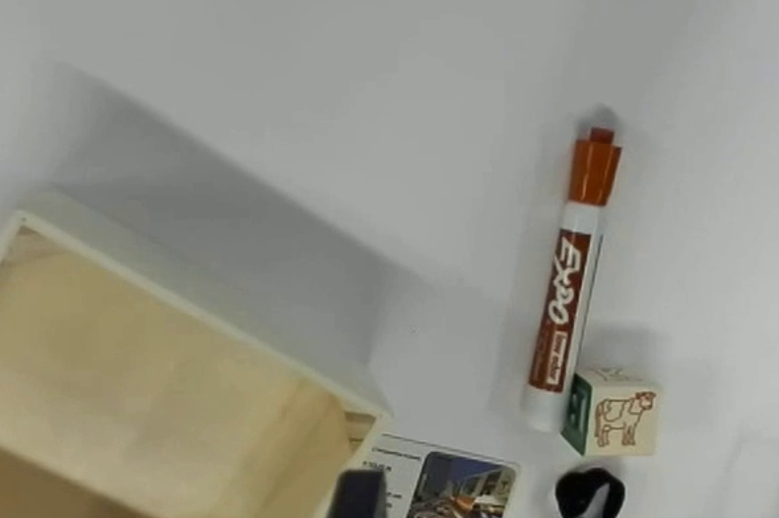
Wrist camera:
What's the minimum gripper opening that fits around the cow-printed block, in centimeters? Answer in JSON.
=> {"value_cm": 3.6}
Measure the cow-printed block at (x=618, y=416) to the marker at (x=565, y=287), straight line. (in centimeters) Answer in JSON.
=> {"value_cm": 5.6}
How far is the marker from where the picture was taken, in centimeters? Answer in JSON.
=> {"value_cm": 37.7}
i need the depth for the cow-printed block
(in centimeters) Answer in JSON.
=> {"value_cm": 38.6}
